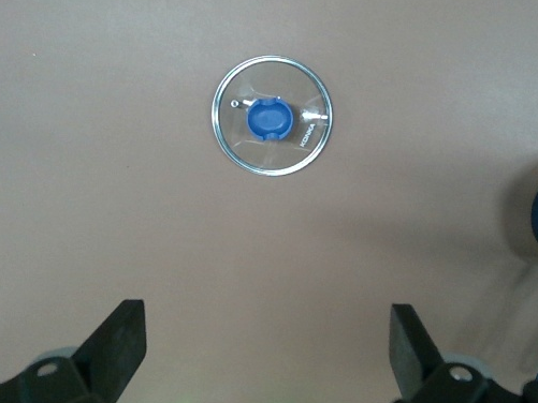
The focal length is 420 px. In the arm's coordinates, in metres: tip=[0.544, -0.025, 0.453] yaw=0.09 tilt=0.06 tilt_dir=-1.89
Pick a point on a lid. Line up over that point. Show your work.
Lid: at (271, 104)
Spot straight below the gripper: (295, 167)
Gap right in the picture ≈ -0.029 m
Gap up in the picture ≈ 0.092 m
Picture right, in the arm's axes = (cos(yaw), sin(yaw)) = (cos(0.09), sin(0.09)) = (0.996, 0.090)
Picture up, in the arm's axes = (-sin(yaw), cos(yaw)) = (-0.090, 0.996)
Move = gap right × picture right + gap up × picture up = -0.029 × (0.996, 0.090) + 0.092 × (-0.090, 0.996) = (-0.037, 0.089) m
New position = tip + move = (0.544, -0.025) + (-0.037, 0.089) = (0.507, 0.064) m
Length of the move = √((-0.037)² + 0.089²) = 0.096 m
Lined up before the move (within 0.02 m)? 0.096 ≥ 0.02, so no
